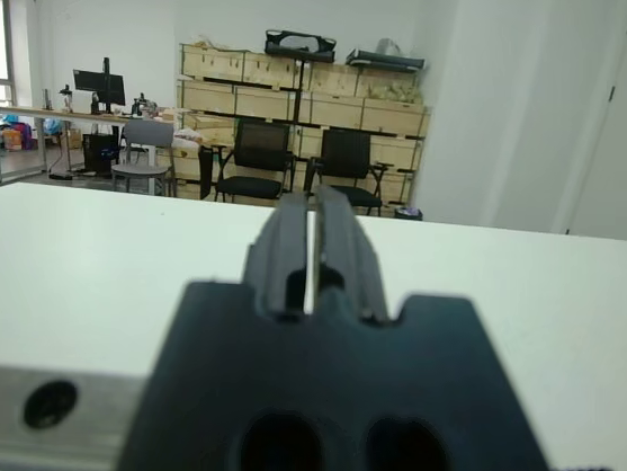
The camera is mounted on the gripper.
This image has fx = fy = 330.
the point at (x=48, y=303) camera range (feet) = 0.9
the point at (x=520, y=71) distance to camera (feet) = 7.8
the point at (x=191, y=121) depth (feet) = 9.6
measured depth of the point at (x=516, y=92) (feet) = 7.9
